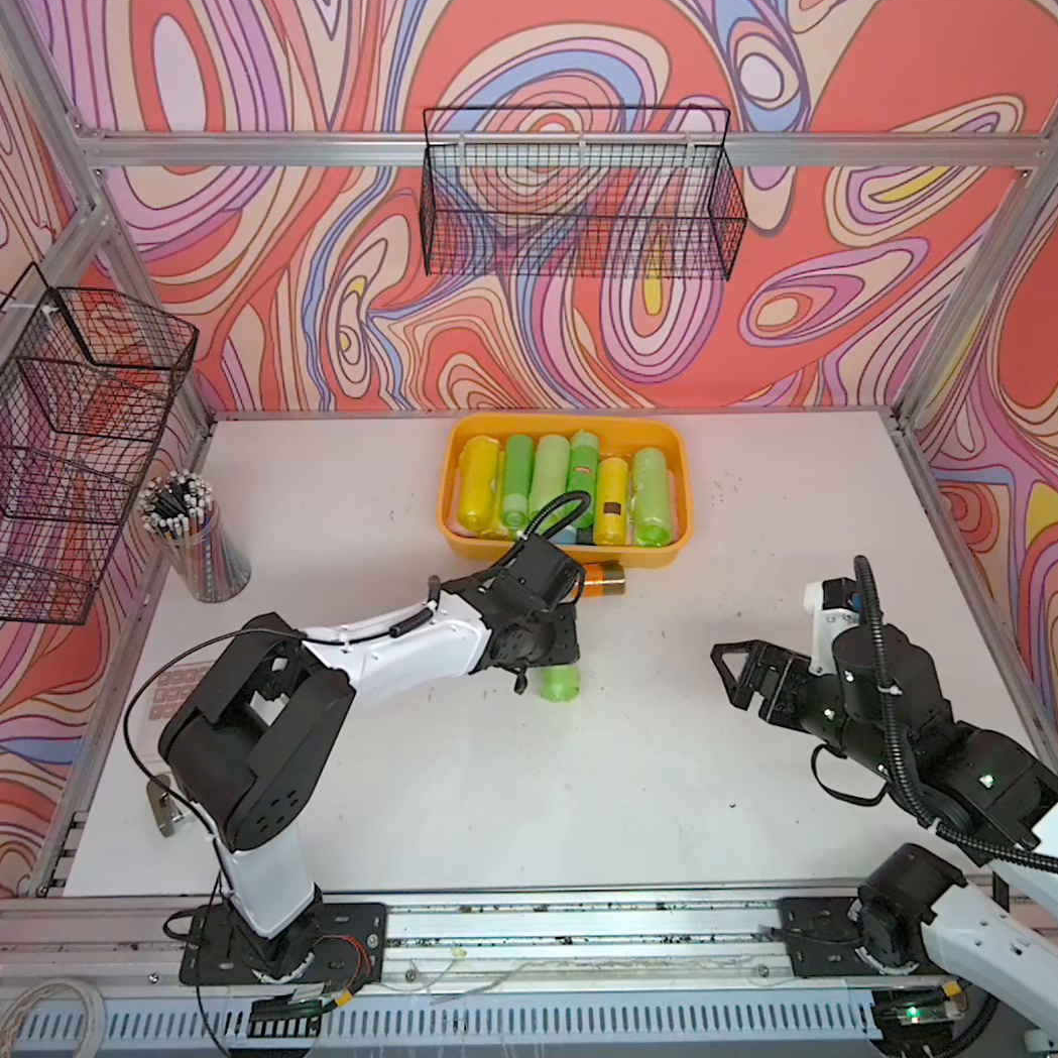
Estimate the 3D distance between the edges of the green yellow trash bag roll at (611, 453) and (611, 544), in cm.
14.5
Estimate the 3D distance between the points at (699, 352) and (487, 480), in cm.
42.0
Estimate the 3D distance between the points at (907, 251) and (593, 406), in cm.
51.3
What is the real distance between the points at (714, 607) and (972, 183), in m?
0.650
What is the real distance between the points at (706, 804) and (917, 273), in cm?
79.6
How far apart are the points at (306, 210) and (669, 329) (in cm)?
55.5
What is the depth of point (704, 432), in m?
1.175
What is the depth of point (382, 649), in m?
0.541
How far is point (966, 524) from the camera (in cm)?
112.2
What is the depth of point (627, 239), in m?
1.028
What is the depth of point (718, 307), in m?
1.120
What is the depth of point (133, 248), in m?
1.008
